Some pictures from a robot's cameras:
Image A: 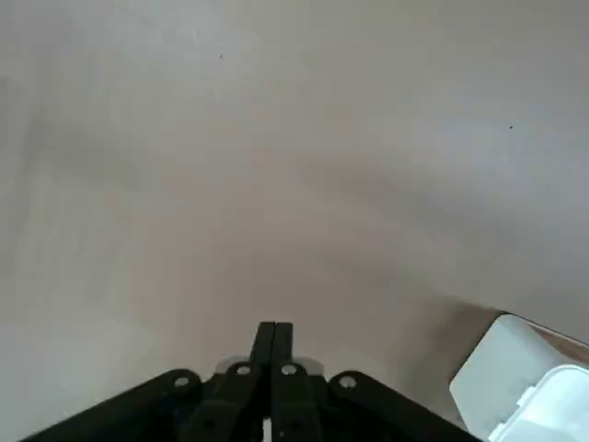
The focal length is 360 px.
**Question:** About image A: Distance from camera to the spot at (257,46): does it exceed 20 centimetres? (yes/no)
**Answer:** Yes.

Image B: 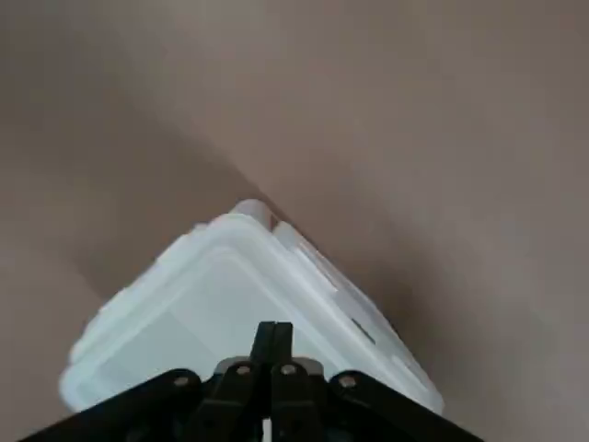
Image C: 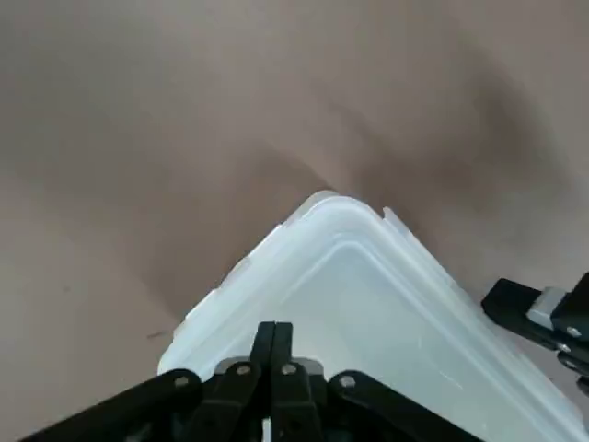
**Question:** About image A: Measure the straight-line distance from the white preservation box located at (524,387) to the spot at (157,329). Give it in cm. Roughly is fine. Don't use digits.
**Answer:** Forty-one centimetres.

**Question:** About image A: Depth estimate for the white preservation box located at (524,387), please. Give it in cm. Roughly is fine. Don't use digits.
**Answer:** Thirty-five centimetres.

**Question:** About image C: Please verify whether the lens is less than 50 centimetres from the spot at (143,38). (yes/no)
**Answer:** Yes.

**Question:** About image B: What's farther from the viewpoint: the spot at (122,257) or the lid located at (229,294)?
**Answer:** The spot at (122,257).

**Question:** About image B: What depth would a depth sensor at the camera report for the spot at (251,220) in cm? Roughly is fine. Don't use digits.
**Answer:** Twenty centimetres.

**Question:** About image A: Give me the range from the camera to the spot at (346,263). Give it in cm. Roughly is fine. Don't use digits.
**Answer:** Forty-one centimetres.

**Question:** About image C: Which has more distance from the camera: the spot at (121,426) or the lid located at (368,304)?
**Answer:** The lid located at (368,304).

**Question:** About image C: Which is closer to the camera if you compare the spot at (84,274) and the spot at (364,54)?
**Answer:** The spot at (364,54).

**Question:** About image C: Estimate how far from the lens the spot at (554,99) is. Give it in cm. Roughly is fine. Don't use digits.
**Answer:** Twenty-six centimetres.

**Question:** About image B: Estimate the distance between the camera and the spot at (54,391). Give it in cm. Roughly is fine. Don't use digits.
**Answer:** Thirty-five centimetres.

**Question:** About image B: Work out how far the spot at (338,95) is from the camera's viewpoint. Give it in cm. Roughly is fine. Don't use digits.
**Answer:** Twenty-nine centimetres.

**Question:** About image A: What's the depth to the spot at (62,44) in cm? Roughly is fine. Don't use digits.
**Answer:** Thirty-four centimetres.

